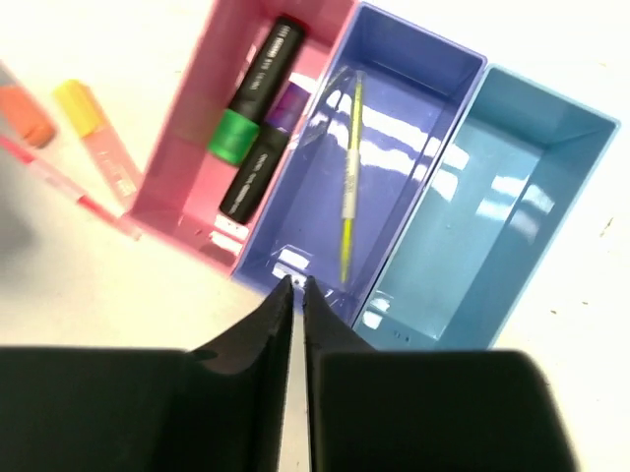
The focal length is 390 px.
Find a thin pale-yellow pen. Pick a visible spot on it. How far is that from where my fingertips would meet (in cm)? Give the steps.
Where the fingertips would meet: pixel (298, 284), depth ≈ 14.9 cm
Thin pale-yellow pen: pixel (352, 159), depth ≈ 26.9 cm
Forward = object depth − fingertip depth = 26.9 − 14.9 = 12.0 cm
Right of the fingertips ≈ 3.3 cm
Down from the fingertips ≈ -7.4 cm
Total distance = √(forward² + right² + down²) = √(12.0² + 3.3² + (-7.4)²) = 14.5 cm
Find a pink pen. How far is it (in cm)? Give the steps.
Location: (103, 145)
Opposite edges: (87, 149), (115, 133)
Size in pixels = √((115 − 87)² + (149 − 133)²) = 32 px
Real size ≈ 2.4 cm
Distance = focal length × real size / size in pixels = 390 × 2.4 / 32 = 29.2 cm
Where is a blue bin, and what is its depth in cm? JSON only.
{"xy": [519, 159], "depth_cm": 26.4}
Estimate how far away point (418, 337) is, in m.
0.275
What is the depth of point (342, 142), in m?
0.275
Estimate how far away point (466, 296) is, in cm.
27.5
